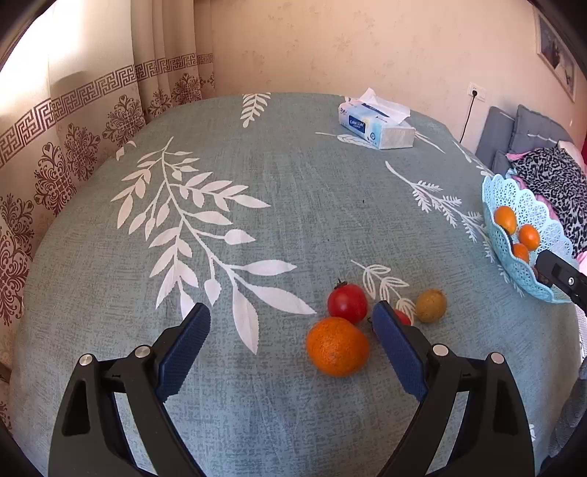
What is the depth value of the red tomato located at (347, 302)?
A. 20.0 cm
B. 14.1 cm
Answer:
B
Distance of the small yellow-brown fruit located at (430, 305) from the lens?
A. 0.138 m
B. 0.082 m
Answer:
A
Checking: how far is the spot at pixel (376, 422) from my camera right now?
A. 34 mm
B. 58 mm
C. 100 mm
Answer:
C
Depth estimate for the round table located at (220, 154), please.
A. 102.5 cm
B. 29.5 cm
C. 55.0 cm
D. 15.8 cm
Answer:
B
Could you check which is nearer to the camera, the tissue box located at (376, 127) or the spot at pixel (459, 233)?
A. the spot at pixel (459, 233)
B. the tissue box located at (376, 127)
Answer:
A
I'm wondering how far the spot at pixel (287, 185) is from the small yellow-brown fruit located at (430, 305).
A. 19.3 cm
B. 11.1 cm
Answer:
A
